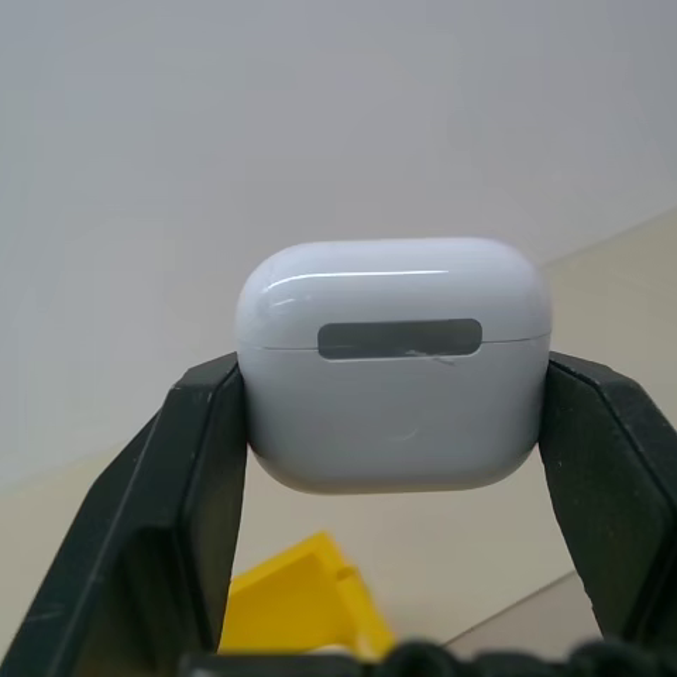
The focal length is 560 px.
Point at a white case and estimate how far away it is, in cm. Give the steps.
Pixel: (392, 361)
Edges: (241, 371), (547, 360)
Apparent size = √((547 − 241)² + (371 − 360)²) = 306 px
True size ≈ 4.8 cm
Depth = focal length × true size ÷ apparent size = 560 × 4.8 ÷ 306 = 8.8 cm
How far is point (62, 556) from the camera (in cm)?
6.0
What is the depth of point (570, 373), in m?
0.08
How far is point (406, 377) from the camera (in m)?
0.09
